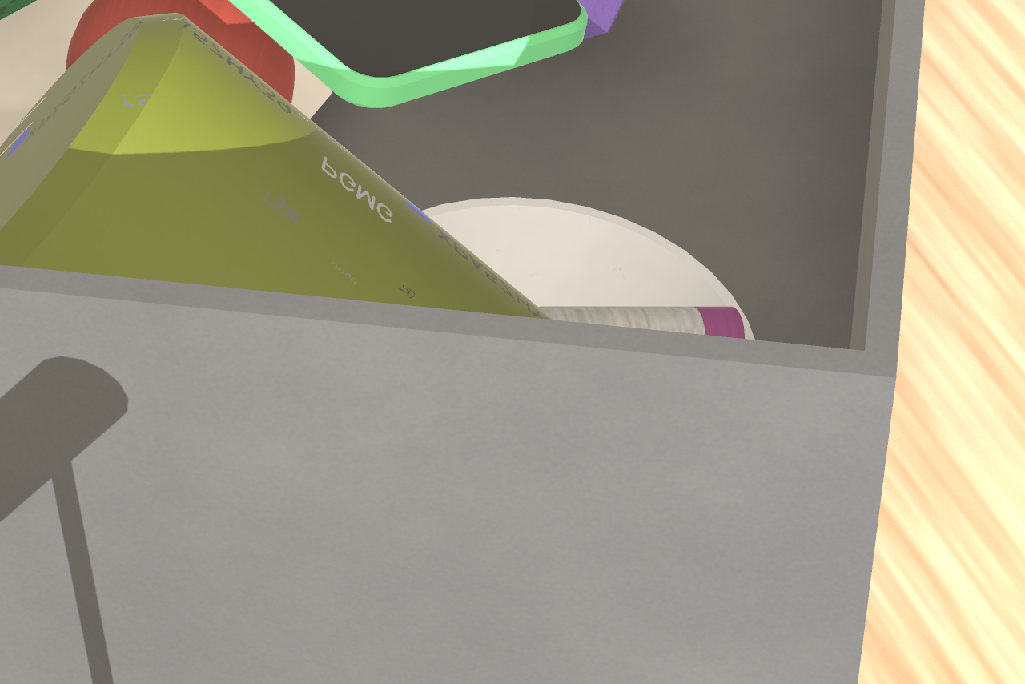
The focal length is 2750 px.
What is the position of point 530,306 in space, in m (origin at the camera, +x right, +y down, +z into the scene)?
(0.004, -0.007, 0.550)

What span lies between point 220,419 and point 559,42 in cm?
24.7

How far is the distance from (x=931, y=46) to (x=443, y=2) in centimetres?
19.5

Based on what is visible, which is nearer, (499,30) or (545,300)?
(499,30)

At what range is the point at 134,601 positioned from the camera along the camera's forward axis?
44.8cm

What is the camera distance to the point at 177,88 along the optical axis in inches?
19.82

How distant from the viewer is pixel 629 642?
43.6cm

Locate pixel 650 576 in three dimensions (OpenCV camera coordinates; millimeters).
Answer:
(21, 36, 424)

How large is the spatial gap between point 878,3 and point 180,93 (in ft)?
1.09

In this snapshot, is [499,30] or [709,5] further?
[709,5]

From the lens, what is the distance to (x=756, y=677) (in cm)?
43.8

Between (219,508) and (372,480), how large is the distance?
0.088 ft

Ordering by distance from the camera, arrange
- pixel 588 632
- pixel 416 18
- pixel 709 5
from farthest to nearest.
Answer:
pixel 709 5, pixel 416 18, pixel 588 632

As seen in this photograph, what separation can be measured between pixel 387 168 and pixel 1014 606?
0.696 ft

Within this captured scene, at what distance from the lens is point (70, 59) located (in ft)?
2.22

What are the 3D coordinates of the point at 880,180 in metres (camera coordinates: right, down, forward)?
(0.055, -0.024, 0.413)

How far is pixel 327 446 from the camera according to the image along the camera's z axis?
41.4cm

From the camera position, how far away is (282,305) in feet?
1.30

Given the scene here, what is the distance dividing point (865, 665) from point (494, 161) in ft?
0.62

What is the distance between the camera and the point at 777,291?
705 millimetres

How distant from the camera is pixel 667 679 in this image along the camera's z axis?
0.44 metres

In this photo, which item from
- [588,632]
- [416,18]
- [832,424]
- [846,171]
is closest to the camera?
[832,424]
